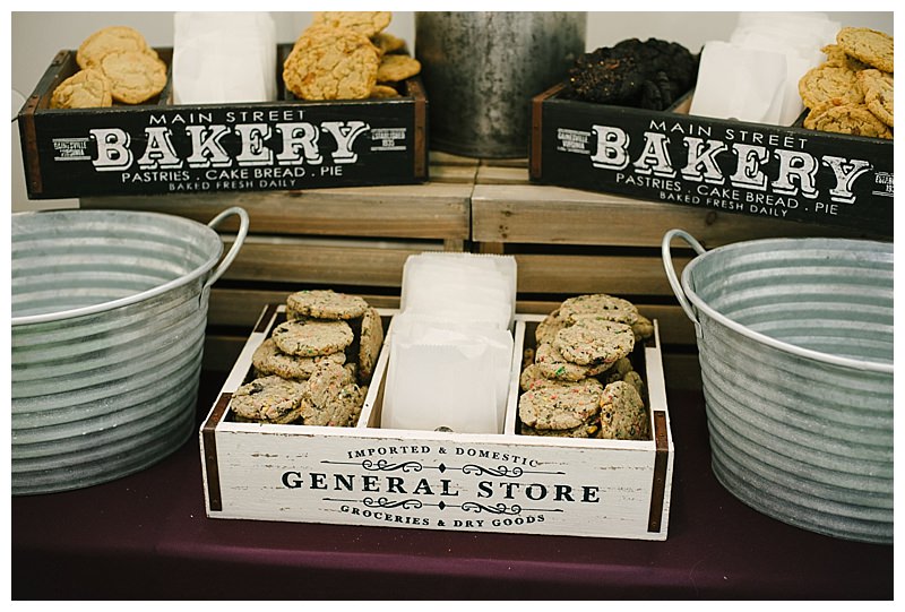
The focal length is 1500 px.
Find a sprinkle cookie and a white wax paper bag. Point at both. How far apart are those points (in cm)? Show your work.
Sprinkle cookie: pixel (595, 342), depth ≈ 130.1 cm
White wax paper bag: pixel (446, 376), depth ≈ 128.5 cm
Offset across the image ≈ 13.2 cm
Depth offset = 130.1 - 128.5 = 1.6 cm
Straight-line distance = √(offset across the image² + depth offset²) = √(13.2² + 1.6²) = 13.3 cm
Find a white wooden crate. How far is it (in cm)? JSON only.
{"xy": [441, 465], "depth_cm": 122.2}
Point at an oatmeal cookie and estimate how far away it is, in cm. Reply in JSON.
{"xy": [332, 65], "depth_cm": 146.7}
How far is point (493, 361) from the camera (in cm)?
129.9
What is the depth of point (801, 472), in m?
1.227
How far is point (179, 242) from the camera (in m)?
1.440
